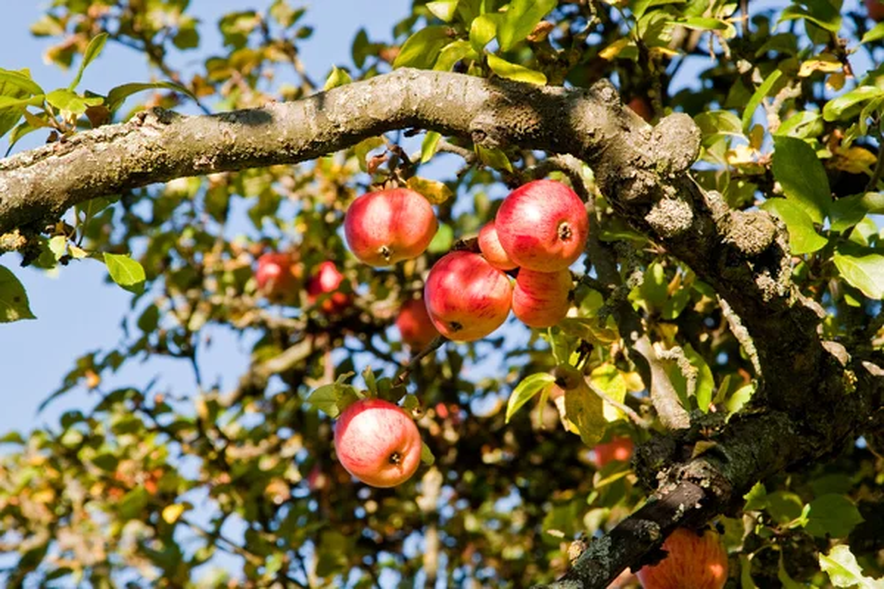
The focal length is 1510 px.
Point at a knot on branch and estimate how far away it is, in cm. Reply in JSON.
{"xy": [675, 145], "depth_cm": 104.1}
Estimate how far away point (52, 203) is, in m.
1.015
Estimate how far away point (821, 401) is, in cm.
117.2
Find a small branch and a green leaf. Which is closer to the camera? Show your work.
Small branch: at (662, 389), depth ≈ 124.4 cm
Green leaf: at (139, 87), depth ≈ 111.8 cm
Compare the depths: 111.8 < 124.4
Answer: green leaf
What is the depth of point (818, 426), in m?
1.183
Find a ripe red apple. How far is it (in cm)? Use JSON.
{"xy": [389, 226], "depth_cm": 123.1}
